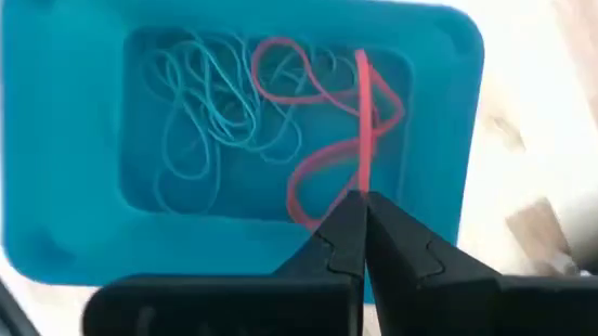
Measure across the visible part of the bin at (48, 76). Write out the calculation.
Actual size ≈ 18.4 cm
Edge pixels: (1, 117), (465, 168)
Size in pixels = √((465 - 1)² + (168 - 117)²) = 467 px
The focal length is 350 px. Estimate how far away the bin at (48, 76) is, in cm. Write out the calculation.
Depth = focal length × actual size / size in pixels = 350 × 18.4 / 467 = 13.8 cm
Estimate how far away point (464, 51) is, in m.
0.147
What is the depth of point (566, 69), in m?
0.209
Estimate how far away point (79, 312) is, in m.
0.212
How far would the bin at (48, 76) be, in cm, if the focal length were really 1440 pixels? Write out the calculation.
Depth = focal length × actual size / size in pixels = 1440 × 18.4 / 467 = 56.7 cm
